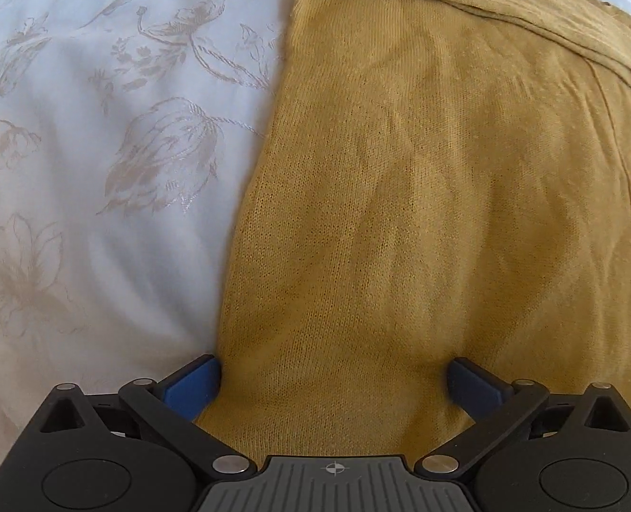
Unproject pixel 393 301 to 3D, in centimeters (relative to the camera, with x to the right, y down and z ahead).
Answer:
(2.9, 1.7, 13.1)

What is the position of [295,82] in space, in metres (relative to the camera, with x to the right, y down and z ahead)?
(-0.011, -0.087, 0.162)

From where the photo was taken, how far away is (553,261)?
5.24 inches

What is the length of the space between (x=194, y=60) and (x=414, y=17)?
132 millimetres

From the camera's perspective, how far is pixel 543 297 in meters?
0.13

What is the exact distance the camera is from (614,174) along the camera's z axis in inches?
5.89

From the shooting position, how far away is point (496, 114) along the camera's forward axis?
15.8cm

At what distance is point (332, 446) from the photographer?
0.12 meters

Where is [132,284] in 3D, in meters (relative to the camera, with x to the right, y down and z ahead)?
(-0.073, 0.010, 0.129)

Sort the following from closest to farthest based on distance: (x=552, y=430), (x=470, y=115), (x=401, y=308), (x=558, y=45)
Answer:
(x=552, y=430) < (x=401, y=308) < (x=470, y=115) < (x=558, y=45)

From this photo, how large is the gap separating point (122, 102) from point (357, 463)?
7.67 inches

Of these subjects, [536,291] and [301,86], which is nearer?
[536,291]

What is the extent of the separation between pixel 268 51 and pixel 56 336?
17.7cm

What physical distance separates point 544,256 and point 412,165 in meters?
0.07

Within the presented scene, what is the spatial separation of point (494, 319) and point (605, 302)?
67 mm

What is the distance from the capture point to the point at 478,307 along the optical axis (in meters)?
0.14

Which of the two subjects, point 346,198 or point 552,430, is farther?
point 346,198

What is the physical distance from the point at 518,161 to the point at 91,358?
0.21 meters

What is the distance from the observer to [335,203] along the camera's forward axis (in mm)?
143

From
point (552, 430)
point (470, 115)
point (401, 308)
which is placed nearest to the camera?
point (552, 430)

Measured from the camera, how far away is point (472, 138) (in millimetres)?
153

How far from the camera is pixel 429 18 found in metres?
0.18

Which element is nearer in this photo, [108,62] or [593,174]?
[593,174]
